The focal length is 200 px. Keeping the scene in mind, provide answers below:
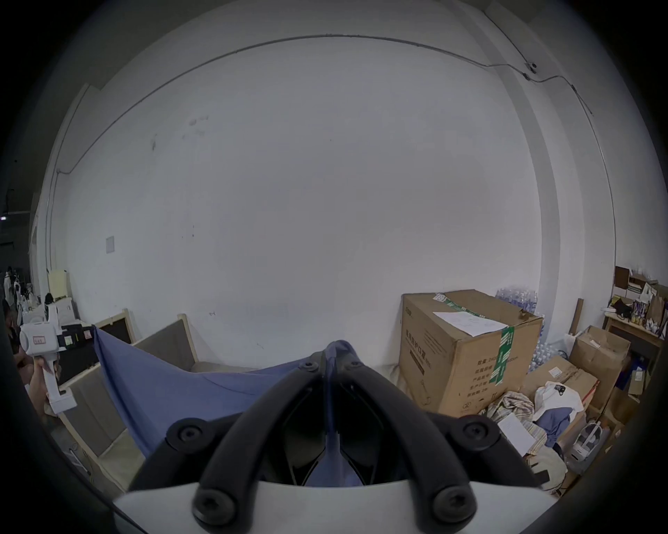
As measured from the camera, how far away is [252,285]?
112.4 centimetres

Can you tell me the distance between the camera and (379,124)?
1.000 m

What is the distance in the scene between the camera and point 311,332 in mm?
1169

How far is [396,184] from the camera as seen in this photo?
1.052 meters

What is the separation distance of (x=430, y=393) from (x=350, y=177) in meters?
1.143

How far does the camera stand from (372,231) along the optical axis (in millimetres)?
1090

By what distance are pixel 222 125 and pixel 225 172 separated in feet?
1.289

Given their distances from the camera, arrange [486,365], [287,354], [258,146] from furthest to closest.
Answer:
[287,354] > [258,146] > [486,365]

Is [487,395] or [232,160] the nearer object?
[487,395]

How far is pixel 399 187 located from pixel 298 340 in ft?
3.649

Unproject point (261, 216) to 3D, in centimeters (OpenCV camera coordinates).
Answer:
(-41.9, -29.4, 107.1)

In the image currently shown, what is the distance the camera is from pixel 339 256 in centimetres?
111.0

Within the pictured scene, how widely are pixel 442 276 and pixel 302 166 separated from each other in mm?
1080

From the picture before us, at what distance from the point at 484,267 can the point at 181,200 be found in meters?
2.143

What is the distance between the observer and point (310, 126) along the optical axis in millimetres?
1003

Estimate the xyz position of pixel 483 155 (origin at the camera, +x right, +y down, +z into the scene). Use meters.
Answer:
(1.077, -0.808, 1.003)

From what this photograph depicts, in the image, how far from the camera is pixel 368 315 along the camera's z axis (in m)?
1.165

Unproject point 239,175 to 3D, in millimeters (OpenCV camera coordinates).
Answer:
(-578, -563, 1035)

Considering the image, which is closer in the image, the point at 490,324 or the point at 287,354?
the point at 490,324

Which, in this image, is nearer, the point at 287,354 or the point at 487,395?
the point at 487,395

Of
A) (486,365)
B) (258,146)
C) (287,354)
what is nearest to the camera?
(486,365)

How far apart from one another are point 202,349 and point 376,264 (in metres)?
1.365

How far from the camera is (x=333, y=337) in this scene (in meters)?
1.177
